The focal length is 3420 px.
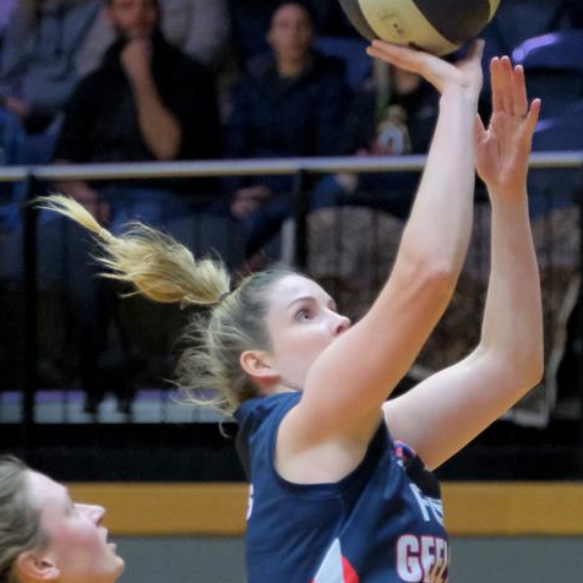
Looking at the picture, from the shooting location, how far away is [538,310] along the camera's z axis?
5463mm

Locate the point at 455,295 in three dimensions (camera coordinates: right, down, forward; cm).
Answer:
(56, 1, 1170)

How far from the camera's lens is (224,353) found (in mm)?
5563

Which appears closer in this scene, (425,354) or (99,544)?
(99,544)

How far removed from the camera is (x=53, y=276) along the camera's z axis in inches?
487

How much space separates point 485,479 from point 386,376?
693cm

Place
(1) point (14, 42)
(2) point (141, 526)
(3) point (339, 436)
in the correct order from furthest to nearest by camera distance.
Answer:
(1) point (14, 42) → (2) point (141, 526) → (3) point (339, 436)

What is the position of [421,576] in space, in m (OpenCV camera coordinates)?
(0.18, 0.40, 4.85)

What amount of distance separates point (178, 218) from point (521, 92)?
284 inches

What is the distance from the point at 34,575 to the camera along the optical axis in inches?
189

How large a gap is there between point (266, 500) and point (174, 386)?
7.23 meters

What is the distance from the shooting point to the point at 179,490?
1137 centimetres

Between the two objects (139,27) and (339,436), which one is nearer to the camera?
(339,436)

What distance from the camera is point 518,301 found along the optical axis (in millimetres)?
5424

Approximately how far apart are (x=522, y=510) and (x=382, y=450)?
241 inches

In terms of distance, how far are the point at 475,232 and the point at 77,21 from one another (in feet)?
9.33

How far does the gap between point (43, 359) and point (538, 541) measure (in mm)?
2244

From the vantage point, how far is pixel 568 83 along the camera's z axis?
13677 millimetres

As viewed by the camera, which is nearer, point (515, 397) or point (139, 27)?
point (515, 397)

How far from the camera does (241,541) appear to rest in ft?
37.3

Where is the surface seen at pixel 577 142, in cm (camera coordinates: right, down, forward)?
(108, -56, 1297)

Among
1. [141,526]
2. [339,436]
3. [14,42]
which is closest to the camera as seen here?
[339,436]

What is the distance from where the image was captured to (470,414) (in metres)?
5.44
